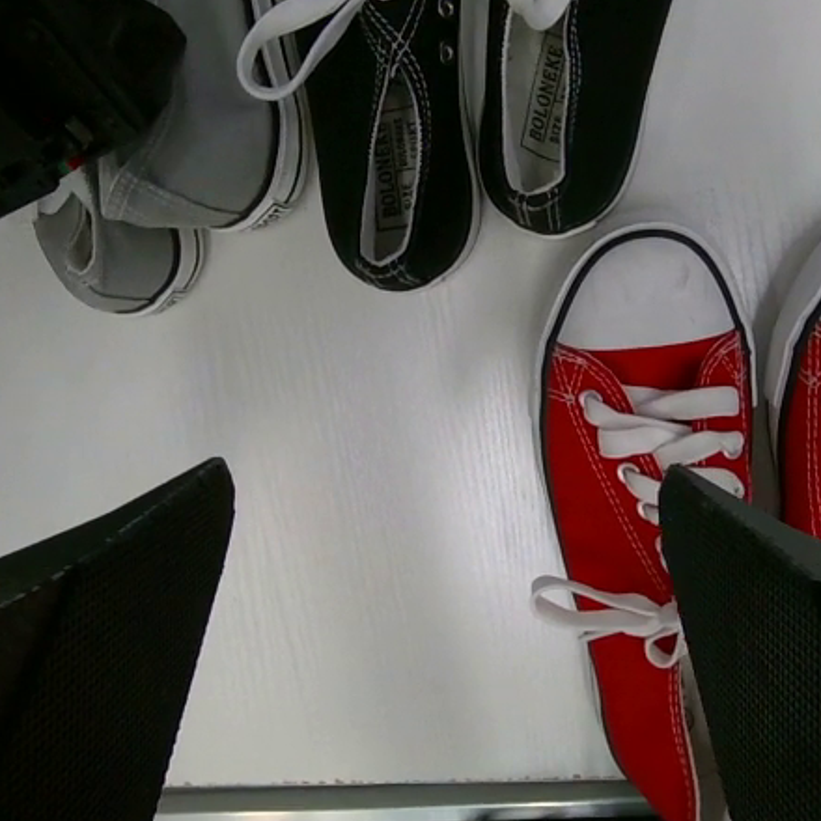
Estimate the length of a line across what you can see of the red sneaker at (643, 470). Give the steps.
Actual size ≈ 22.9 cm
Opposite edges: (633, 783), (651, 225)
Apparent size = √((651 − 633)² + (783 − 225)²) = 558 px
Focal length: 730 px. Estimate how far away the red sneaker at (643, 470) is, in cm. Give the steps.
Depth = focal length × actual size / apparent size = 730 × 22.9 / 558 = 30.0 cm
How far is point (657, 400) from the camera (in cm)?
27.4
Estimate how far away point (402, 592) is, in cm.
34.9
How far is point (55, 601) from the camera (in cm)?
8.1
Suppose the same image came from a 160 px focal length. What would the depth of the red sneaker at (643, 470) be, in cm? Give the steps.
Depth = focal length × actual size / apparent size = 160 × 22.9 / 558 = 6.6 cm
